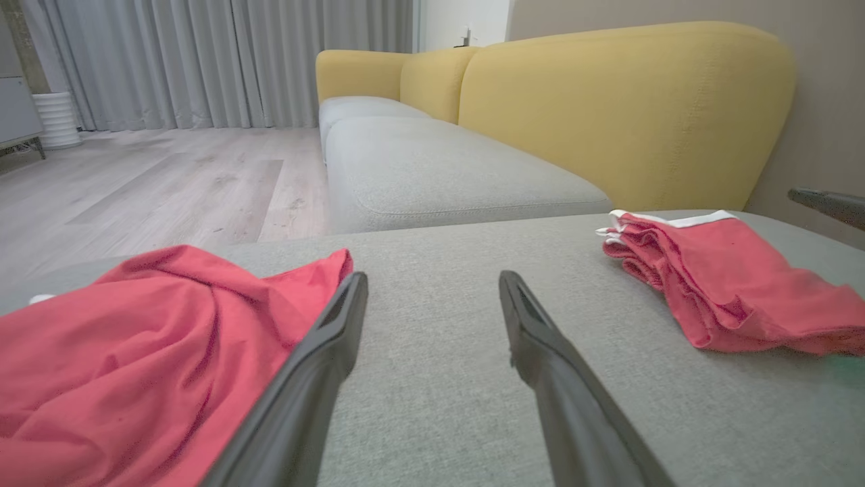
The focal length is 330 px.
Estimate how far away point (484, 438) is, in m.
0.163
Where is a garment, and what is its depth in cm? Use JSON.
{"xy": [142, 359], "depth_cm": 13.5}
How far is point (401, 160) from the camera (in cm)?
72.0
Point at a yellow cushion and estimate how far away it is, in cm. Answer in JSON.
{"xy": [647, 105], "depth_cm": 65.2}
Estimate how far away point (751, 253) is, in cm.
26.4
